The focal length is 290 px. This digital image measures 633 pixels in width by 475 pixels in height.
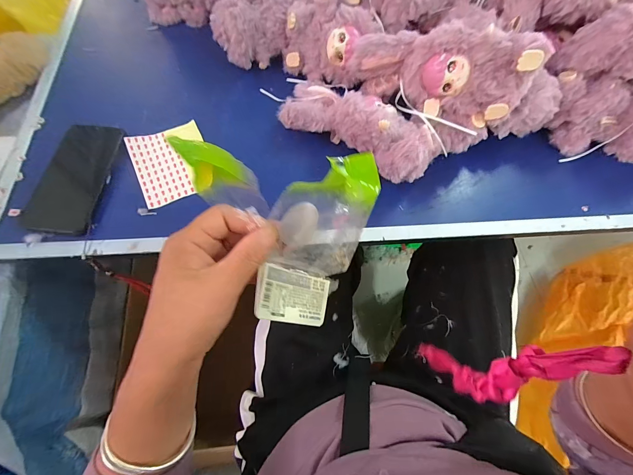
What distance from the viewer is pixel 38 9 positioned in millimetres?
651

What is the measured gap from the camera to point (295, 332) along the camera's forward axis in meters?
0.435

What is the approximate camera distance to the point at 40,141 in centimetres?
42.2

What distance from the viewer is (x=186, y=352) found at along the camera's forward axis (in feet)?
0.658

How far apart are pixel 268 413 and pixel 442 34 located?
0.531 m

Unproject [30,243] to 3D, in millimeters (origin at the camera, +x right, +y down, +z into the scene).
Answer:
(-349, 8, 359)

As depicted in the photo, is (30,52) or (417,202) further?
(30,52)

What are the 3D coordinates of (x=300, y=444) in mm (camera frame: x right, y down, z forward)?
(-19, 243, 346)

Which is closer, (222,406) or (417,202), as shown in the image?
(417,202)

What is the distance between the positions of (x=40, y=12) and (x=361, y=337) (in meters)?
1.102

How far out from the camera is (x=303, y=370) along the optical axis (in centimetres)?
42.4

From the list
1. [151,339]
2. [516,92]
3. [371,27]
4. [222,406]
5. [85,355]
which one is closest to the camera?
[151,339]

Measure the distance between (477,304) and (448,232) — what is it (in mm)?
133

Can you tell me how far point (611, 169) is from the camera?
1.429 feet

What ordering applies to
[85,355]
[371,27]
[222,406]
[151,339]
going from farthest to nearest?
[222,406], [85,355], [371,27], [151,339]

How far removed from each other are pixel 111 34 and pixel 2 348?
1.694 ft

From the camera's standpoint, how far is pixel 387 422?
34.7cm

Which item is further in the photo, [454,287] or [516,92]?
[454,287]

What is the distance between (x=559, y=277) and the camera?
2.903ft

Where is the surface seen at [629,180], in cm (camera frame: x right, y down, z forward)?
(45.8, -8.3, 43.0)

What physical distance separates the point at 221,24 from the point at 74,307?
0.488 meters

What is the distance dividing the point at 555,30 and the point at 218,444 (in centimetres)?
89.5

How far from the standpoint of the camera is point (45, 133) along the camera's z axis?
0.428 meters
